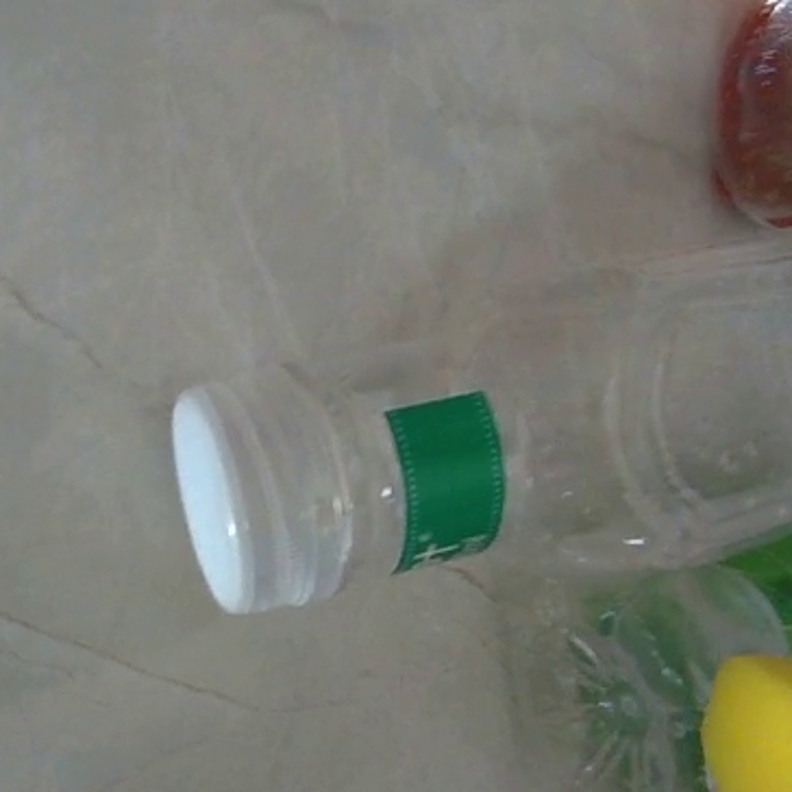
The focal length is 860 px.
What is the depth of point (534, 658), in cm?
19.7
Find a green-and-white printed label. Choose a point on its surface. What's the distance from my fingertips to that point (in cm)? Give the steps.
Where the fingertips would meet: at (277, 704), depth ≈ 9.3 cm
Green-and-white printed label: at (444, 438), depth ≈ 13.7 cm
Forward = object depth - fingertip depth = 13.7 - 9.3 = 4.4 cm
Right of the fingertips ≈ 2.7 cm
Down from the fingertips ≈ -2.6 cm
Total distance = √(forward² + right² + down²) = √(4.4² + 2.7² + (-2.6)²) = 5.8 cm
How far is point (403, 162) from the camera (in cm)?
18.7
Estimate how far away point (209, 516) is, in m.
0.138
